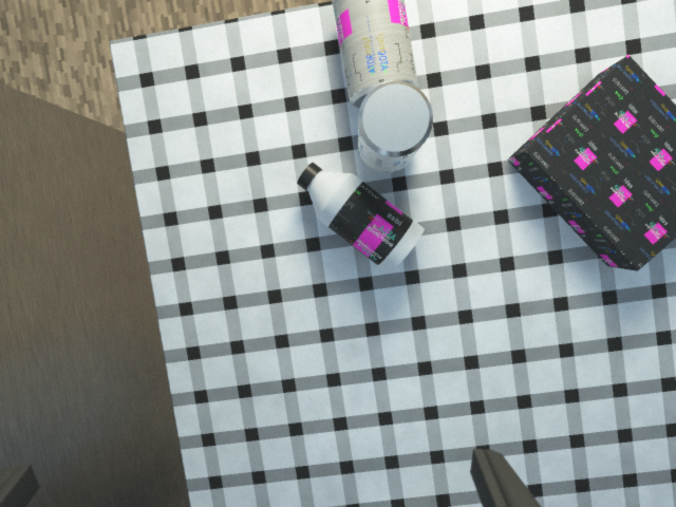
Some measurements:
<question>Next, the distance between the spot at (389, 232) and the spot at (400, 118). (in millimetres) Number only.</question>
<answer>117</answer>
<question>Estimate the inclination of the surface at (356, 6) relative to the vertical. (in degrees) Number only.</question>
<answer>65</answer>
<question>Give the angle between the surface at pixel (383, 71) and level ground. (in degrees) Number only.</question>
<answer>0</answer>
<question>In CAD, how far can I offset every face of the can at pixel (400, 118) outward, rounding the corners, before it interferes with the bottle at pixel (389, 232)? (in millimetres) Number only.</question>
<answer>19</answer>
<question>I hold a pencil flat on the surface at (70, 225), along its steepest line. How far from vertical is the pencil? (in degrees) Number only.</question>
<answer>0</answer>
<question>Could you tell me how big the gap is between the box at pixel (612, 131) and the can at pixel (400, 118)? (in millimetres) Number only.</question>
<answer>105</answer>
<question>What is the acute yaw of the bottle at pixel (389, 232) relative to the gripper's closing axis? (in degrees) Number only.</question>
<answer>39</answer>
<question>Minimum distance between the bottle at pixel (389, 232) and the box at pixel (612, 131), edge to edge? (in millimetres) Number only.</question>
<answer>125</answer>
